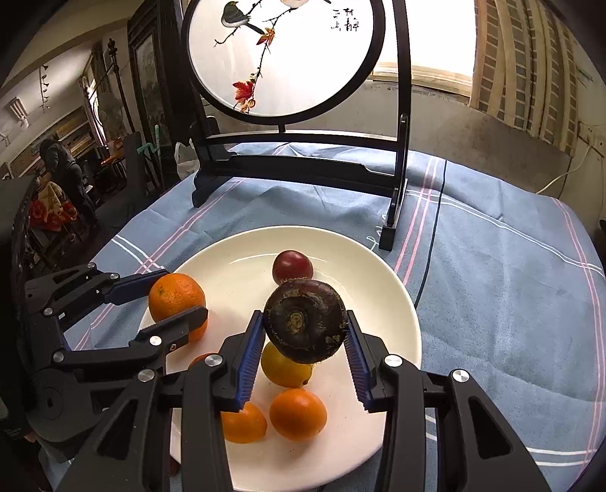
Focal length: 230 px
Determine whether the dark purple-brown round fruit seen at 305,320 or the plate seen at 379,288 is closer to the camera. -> the dark purple-brown round fruit
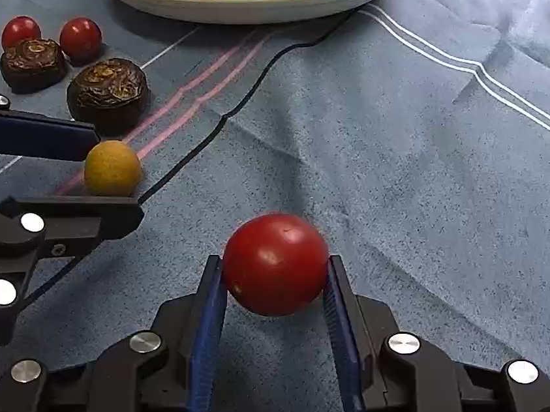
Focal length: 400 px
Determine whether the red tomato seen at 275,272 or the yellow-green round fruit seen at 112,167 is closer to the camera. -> the red tomato
